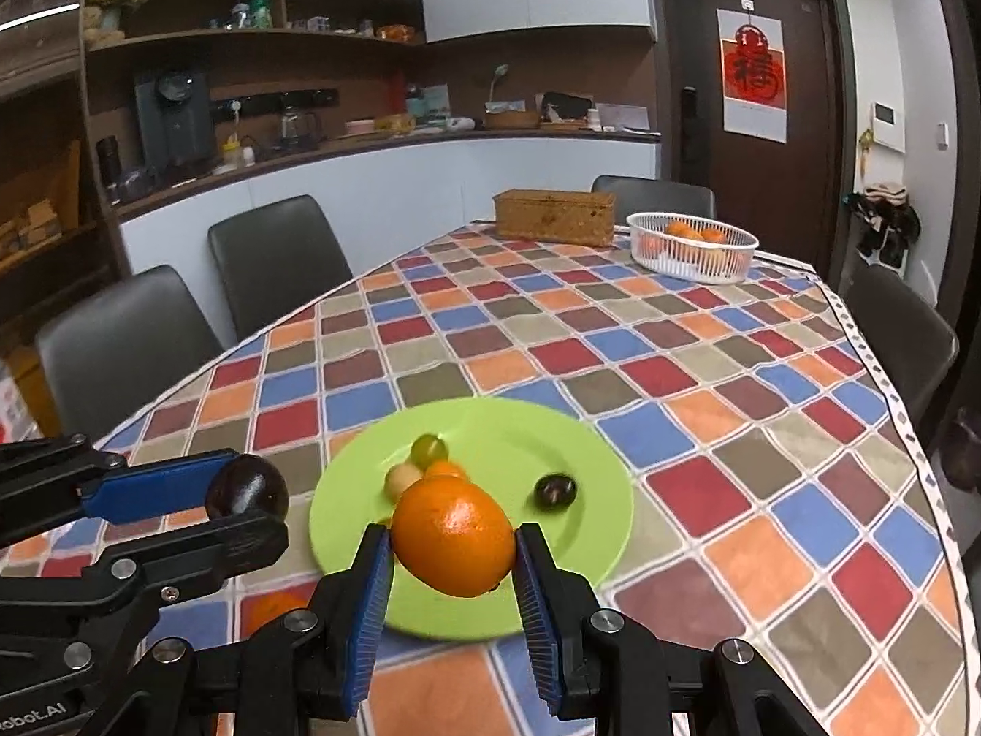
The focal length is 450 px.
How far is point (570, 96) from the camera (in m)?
1.667
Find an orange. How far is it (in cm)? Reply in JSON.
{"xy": [451, 532], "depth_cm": 10.8}
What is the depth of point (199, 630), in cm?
23.9
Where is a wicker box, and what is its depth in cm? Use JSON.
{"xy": [524, 213], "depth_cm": 88.8}
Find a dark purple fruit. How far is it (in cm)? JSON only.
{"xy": [245, 483], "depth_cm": 12.0}
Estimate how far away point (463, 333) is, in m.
0.552
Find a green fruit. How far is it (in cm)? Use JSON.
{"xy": [427, 450], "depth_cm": 33.4}
